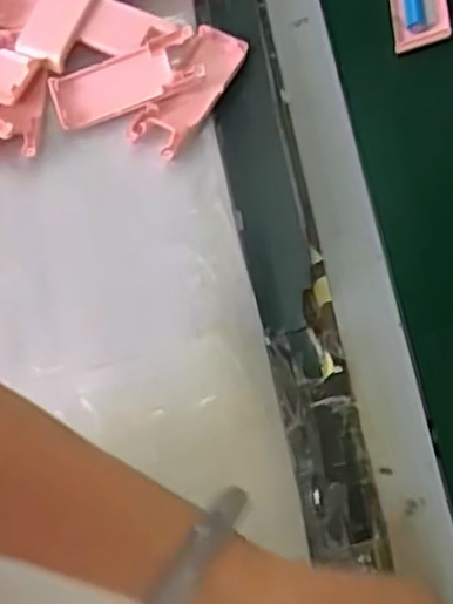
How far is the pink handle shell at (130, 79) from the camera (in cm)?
55.1
